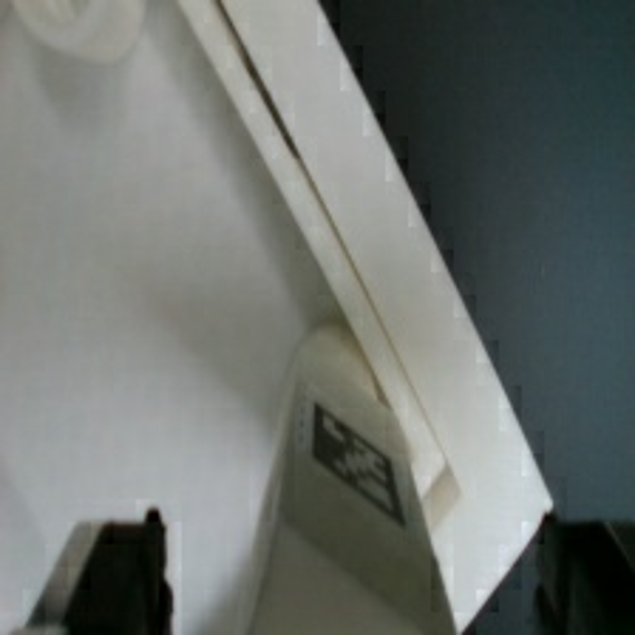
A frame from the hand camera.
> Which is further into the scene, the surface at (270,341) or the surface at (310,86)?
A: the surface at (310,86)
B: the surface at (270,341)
B
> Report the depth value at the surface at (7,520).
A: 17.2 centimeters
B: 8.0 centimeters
A
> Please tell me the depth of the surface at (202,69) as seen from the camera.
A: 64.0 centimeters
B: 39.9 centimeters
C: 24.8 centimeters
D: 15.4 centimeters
D
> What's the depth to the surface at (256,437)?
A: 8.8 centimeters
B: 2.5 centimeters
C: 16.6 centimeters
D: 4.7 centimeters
C
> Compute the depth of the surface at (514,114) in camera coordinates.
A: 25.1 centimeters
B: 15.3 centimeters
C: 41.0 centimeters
B
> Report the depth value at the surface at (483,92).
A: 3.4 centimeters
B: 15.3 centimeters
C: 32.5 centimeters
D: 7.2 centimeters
B
